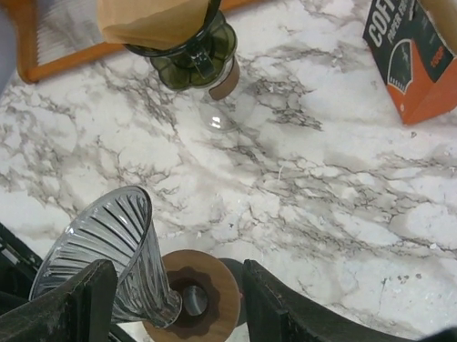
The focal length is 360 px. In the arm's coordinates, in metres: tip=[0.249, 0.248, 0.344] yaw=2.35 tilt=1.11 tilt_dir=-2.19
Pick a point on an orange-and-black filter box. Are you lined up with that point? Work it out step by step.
Orange-and-black filter box: at (419, 40)
Spot straight below the gripper: (275, 285)
Error right in the picture ≈ 0.164 m
Error up in the picture ≈ 0.223 m
Picture right, in the arm's axes = (cos(yaw), sin(yaw)) = (cos(2.35), sin(2.35)) = (-0.703, 0.711)
Picture up, in the arm's axes = (-sin(yaw), cos(yaw)) = (-0.711, -0.703)
Move = error right × picture right + error up × picture up = 0.164 × (-0.703, 0.711) + 0.223 × (-0.711, -0.703) = (-0.274, -0.040) m
Goal = tip + move = (0.249, 0.248) + (-0.274, -0.040) = (-0.025, 0.208) m
Length of the move = √((-0.274)² + (-0.040)²) = 0.277 m
Lined up (within 0.02 m)? 0.277 ≥ 0.02, so no
